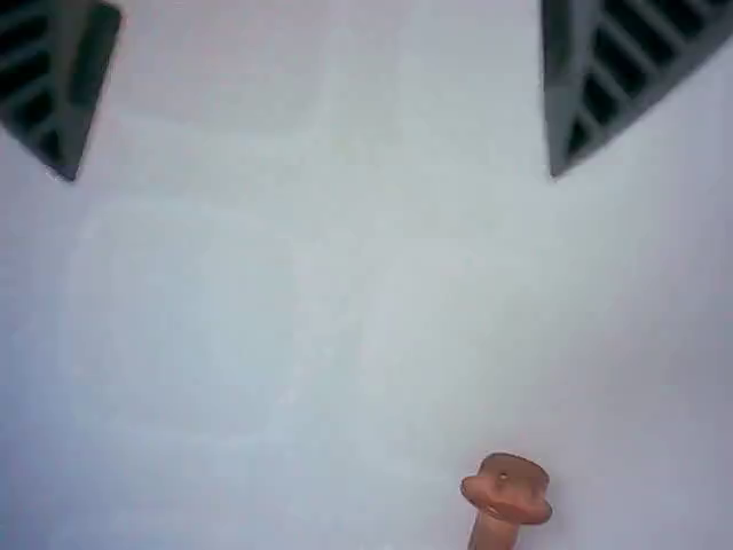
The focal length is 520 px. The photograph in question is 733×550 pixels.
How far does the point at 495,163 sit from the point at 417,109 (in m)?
0.046

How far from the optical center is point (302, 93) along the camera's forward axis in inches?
9.93

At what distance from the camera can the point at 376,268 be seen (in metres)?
0.250

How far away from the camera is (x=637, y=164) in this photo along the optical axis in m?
0.252

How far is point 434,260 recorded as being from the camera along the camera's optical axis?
25.1 centimetres

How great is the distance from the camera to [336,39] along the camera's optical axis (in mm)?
254

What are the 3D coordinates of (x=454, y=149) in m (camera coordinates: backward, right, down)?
(-0.252, 0.048, -0.057)

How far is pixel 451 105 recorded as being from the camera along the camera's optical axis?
253 millimetres

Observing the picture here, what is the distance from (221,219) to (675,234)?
21.8cm

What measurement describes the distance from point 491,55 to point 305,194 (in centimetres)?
11.3

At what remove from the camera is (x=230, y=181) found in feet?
0.819

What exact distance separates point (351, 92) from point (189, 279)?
0.390 ft

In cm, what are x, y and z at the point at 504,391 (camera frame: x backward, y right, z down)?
(-25.5, 7.4, 6.0)

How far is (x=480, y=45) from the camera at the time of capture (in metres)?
0.255
